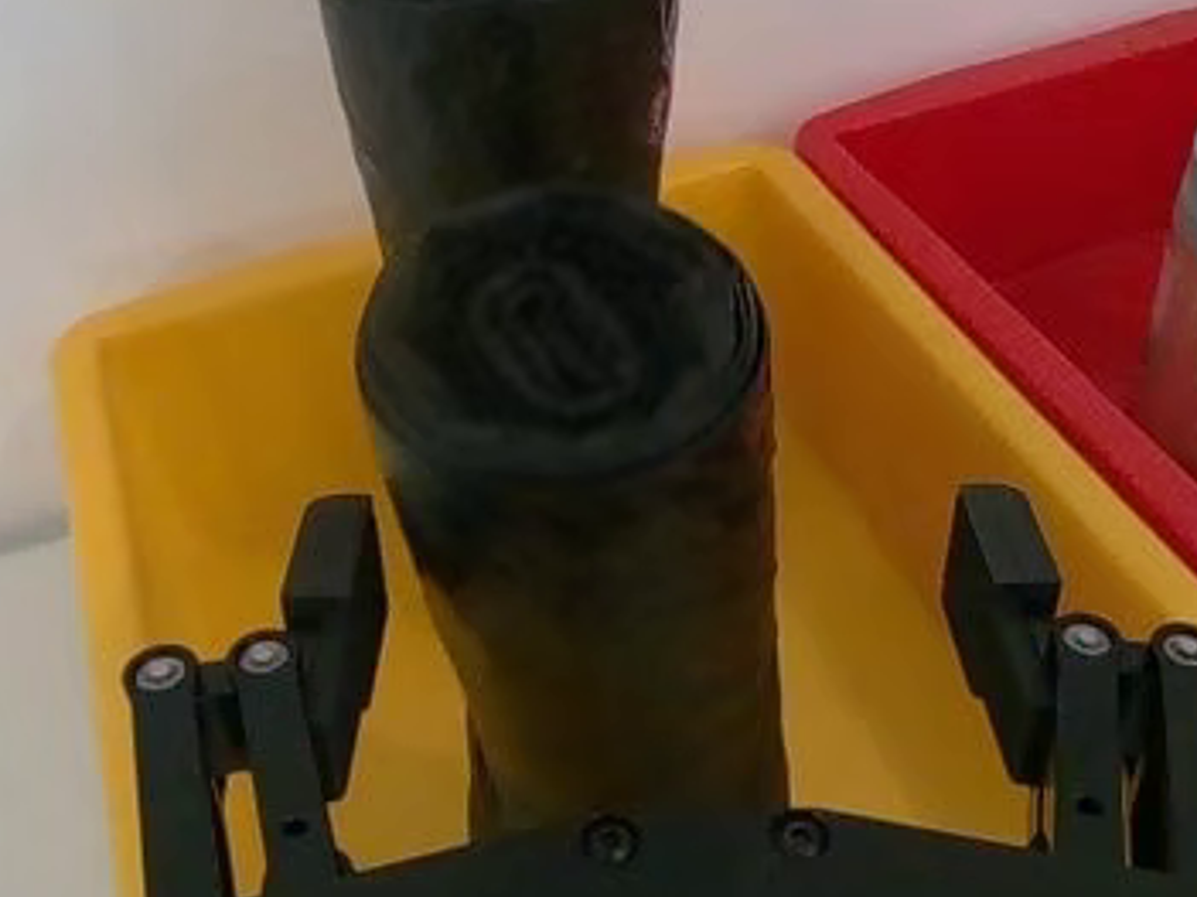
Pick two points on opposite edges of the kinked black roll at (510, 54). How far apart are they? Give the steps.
Real span ≈ 5.9 cm
Endpoints: (337, 91), (674, 20)
Span in the image = √((674 - 337)² + (91 - 20)²) = 344 px
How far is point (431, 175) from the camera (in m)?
0.226
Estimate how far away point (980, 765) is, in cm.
28.9
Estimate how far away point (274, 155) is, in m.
0.311
